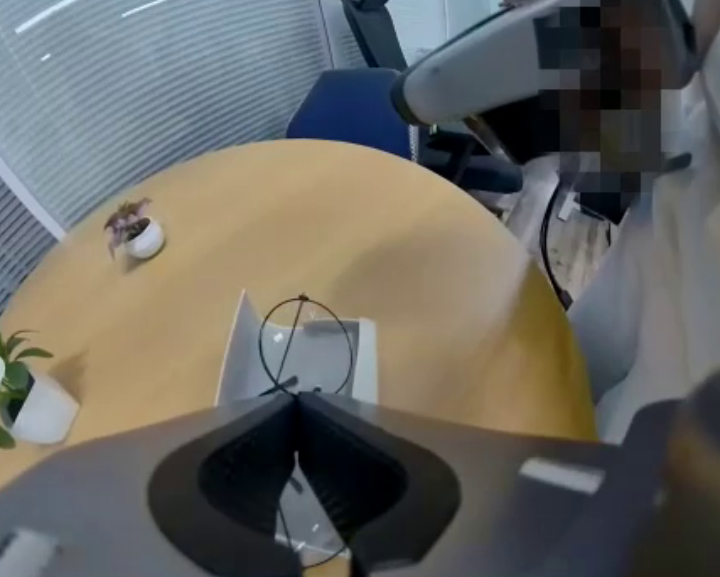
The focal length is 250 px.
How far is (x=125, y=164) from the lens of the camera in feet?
1.466

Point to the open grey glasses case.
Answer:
(241, 348)

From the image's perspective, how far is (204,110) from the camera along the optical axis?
0.548 meters

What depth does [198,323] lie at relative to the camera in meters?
0.227

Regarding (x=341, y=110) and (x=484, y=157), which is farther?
(x=484, y=157)

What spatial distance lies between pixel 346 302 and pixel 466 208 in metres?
0.195

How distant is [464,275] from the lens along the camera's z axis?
250mm

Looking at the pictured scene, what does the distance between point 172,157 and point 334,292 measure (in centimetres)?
70.1

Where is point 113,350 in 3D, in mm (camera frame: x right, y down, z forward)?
(-278, 79, 204)

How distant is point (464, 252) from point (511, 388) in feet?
0.456

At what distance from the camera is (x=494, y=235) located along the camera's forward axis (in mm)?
279

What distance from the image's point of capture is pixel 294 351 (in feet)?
0.683

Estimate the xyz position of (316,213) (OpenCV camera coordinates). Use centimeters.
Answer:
(-5.5, -9.8, 31.8)

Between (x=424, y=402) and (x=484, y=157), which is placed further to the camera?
(x=484, y=157)

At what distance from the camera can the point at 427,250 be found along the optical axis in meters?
0.271

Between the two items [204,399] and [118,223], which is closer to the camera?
[204,399]

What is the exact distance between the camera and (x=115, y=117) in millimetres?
363

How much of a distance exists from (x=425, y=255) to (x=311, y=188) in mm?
200
